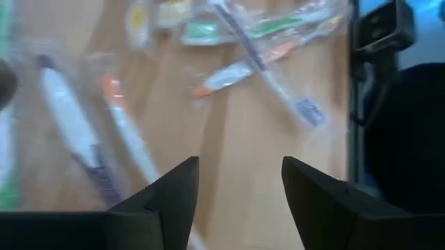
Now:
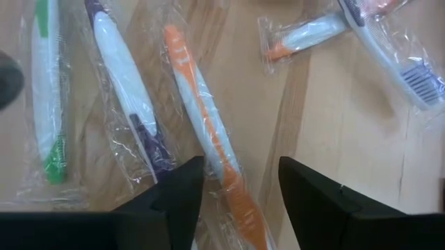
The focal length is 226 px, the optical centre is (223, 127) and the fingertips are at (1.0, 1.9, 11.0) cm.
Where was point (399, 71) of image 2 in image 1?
[294, 104]
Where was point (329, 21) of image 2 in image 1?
[240, 67]
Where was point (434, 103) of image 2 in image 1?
[318, 127]
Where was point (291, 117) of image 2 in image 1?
[213, 141]
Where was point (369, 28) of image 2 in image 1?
[271, 71]
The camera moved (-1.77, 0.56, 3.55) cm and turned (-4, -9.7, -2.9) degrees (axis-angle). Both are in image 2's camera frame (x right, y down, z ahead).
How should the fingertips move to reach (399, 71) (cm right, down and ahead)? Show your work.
Same point in image 1: (294, 104)
Lens distortion: small
With the camera's turn undone = (294, 104) rotated by (4, 9.7, 2.9) degrees = (341, 91)
Parallax in x = 341 - 399 = -58 px
Pixels from centre = 341 - 223 = 118 px
Depth = (focal length × move right - pixels from centre × move ahead) / parallax = (226 × (-1.77) - 118 × 3.55) / (-58) = (-400.02 - 418.9) / (-58) = -818.92 / (-58) = 14.1 cm
Right of the camera = (x - centre x) × depth / focal length = (399 - 223) × 14.1 / 226 = 11.0 cm
Down from the camera = (y - centre y) × depth / focal length = (71 - 127) × 14.1 / 226 = -3.5 cm
From the fingertips = (right, down, depth) - fingertips = (11.0, -3.5, 14.1) - (1.0, 1.9, 11.0) = (10.0, -5.4, 3.1) cm
If I closed now, would that point be between the fingertips? no
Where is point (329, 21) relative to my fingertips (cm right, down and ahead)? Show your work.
Same point in image 1: (240, 67)
Lens distortion: small
With the camera's turn undone = (240, 67) rotated by (4, 9.7, 2.9) degrees = (284, 50)
Parallax in x = 284 - 329 = -45 px
Pixels from centre = 284 - 223 = 61 px
Depth = (focal length × move right - pixels from centre × move ahead) / parallax = (226 × (-1.77) - 61 × 3.55) / (-45) = (-400.02 - 216.55) / (-45) = -616.57 / (-45) = 13.7 cm
Right of the camera = (x - centre x) × depth / focal length = (329 - 223) × 13.7 / 226 = 6.4 cm
Down from the camera = (y - centre y) × depth / focal length = (21 - 127) × 13.7 / 226 = -6.4 cm
From the fingertips = (right, down, depth) - fingertips = (6.4, -6.4, 13.7) - (1.0, 1.9, 11.0) = (5.4, -8.3, 2.7) cm
If I closed now, would that point be between the fingertips? no
